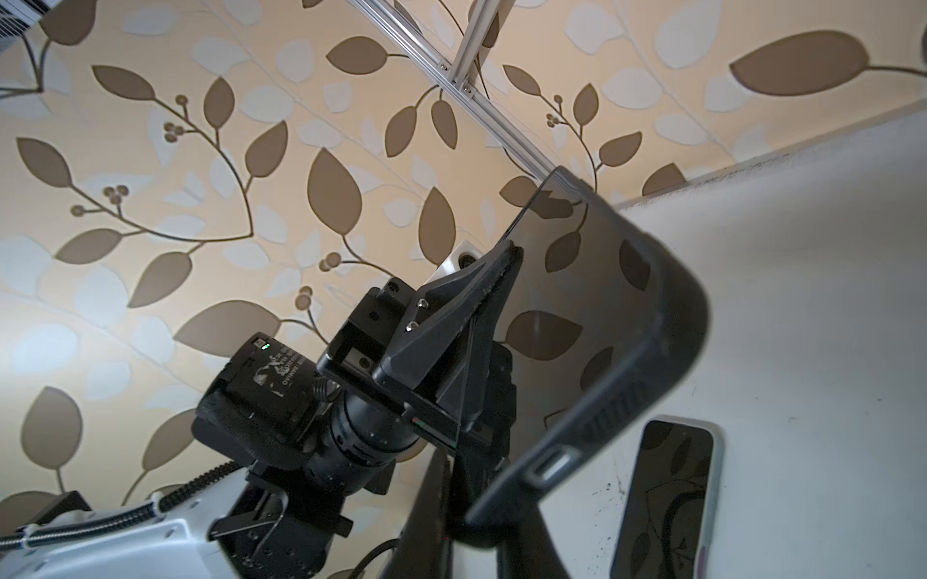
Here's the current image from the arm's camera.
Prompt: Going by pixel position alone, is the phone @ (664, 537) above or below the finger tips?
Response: In the picture, the phone @ (664, 537) is below the finger tips.

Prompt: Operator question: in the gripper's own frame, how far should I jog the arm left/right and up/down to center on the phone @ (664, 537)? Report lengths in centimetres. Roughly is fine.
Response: Go 16 cm right and 22 cm down.

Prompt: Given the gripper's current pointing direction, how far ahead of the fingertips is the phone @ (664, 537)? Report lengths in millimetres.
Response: Approx. 92 mm.

